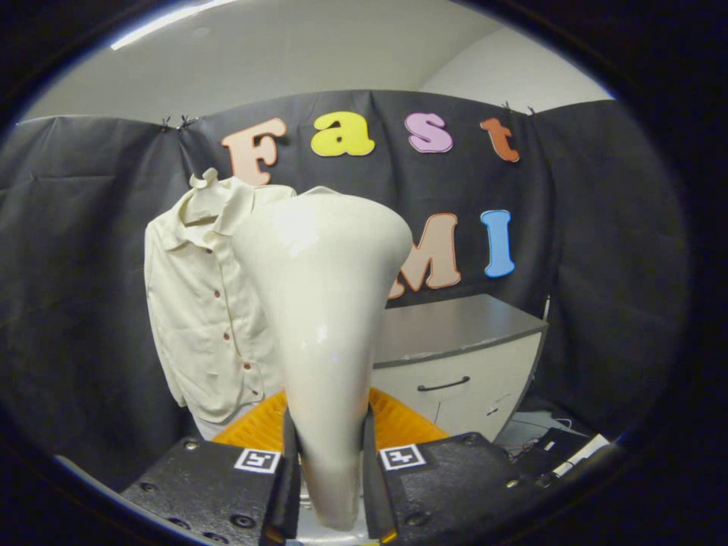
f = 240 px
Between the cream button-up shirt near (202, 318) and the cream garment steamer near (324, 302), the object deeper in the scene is the cream button-up shirt.
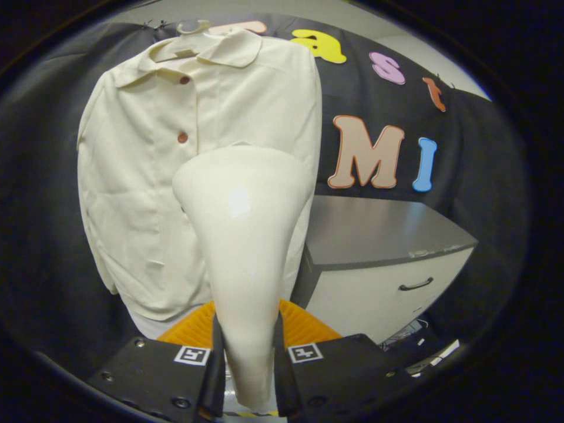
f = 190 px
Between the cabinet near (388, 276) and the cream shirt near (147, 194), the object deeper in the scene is the cabinet.
